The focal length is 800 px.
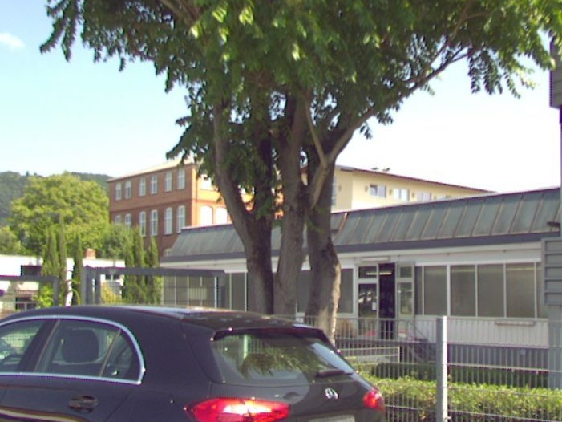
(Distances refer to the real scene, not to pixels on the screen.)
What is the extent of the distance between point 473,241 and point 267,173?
2124cm

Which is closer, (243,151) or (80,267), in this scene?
(243,151)

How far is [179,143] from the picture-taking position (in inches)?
485

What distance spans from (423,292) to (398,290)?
1.19 metres

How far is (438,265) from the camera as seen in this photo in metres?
31.6

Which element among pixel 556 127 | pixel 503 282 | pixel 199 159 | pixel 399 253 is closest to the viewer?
pixel 199 159

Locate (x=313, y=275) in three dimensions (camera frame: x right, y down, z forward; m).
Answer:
(0.49, 0.94, 11.87)

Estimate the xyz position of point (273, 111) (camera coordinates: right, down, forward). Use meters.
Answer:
(-0.08, -1.11, 9.36)

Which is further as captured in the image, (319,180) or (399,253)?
(399,253)

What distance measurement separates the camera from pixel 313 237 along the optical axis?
12.0 metres

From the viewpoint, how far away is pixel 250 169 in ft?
36.8

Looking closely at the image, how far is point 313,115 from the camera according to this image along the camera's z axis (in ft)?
32.8

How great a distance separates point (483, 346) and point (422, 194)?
48.9 meters

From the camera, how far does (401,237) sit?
3452 cm

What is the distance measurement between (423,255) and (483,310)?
3.36 m

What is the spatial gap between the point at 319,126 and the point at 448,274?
73.2ft

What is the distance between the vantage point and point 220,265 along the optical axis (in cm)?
4276

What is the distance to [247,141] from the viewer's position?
11453 millimetres

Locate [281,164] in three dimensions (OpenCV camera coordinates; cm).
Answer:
(1, -67, 1217)

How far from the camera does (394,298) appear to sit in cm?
3297

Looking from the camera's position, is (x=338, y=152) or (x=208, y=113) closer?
(x=208, y=113)

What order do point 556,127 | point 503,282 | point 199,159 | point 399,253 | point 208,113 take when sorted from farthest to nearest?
1. point 399,253
2. point 503,282
3. point 556,127
4. point 199,159
5. point 208,113

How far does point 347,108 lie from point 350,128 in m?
1.30
